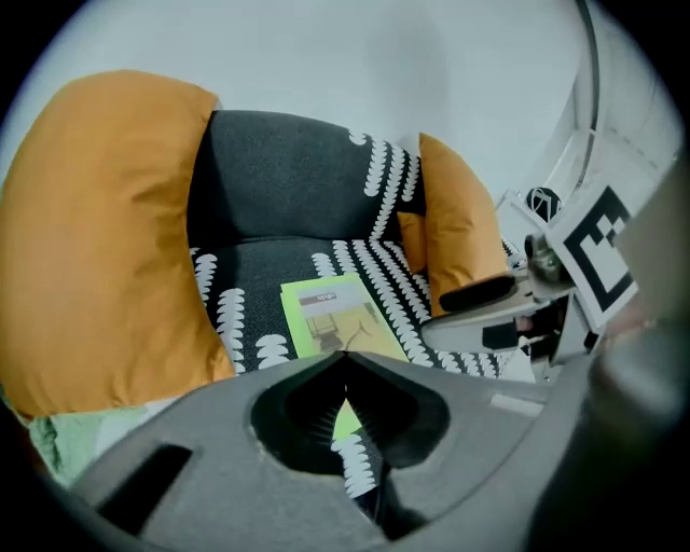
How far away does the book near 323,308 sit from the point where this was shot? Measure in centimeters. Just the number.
26.1
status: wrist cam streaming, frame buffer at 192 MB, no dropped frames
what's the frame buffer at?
The frame buffer is at 192 MB.
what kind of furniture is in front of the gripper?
It's a dark sofa or padded seat with a white leaf-like pattern, against a pale wall.
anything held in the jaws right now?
No, the gripper doesn't appear to be holding anything.
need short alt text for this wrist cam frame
Fisheye view past a gripper of a dark patterned seat with orange cushions and a green-bordered book or booklet on it.
